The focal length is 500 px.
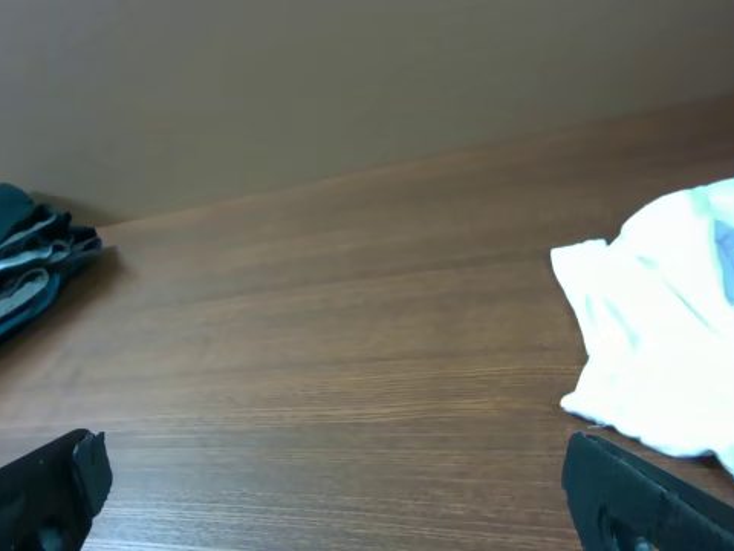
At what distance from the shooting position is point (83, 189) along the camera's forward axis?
68.6 centimetres

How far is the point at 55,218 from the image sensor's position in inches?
21.25

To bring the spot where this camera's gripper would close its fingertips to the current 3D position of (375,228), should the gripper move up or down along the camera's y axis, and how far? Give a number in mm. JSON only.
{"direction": "up", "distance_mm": 81}

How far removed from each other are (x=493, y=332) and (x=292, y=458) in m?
0.156

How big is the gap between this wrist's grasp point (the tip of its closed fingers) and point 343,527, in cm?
19.2

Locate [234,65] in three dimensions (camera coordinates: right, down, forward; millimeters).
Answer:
(-151, -240, 555)

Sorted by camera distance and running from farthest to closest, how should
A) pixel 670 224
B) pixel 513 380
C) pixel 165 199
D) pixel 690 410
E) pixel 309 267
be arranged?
pixel 165 199 > pixel 309 267 > pixel 670 224 > pixel 513 380 > pixel 690 410

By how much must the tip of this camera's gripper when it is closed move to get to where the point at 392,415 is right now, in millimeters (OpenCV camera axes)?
(21, 53, 216)

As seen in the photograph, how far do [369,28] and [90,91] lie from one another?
353 millimetres

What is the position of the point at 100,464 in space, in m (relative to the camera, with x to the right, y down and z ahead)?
(-0.052, 0.037, 0.093)

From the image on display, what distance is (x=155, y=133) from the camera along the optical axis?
0.619 m

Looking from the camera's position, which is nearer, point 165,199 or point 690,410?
point 690,410

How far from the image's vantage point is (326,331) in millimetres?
392

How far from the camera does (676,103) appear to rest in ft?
1.773

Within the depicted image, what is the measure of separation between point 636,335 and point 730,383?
5.0 centimetres

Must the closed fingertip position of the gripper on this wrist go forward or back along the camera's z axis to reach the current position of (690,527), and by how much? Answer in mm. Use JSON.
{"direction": "back", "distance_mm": 28}

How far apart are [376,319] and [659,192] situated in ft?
0.855

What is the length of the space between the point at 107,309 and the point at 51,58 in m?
0.320

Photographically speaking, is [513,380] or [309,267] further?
[309,267]

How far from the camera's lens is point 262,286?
1.540 ft

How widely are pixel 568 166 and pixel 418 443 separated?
0.337m

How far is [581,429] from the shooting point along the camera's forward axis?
271mm

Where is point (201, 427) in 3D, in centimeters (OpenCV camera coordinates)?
(-11.7, 10.8, 34.3)

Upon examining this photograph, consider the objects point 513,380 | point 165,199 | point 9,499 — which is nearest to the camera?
point 9,499

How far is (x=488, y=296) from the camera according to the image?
377 mm

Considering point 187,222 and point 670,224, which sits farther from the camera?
point 187,222

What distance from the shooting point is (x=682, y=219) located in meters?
0.349
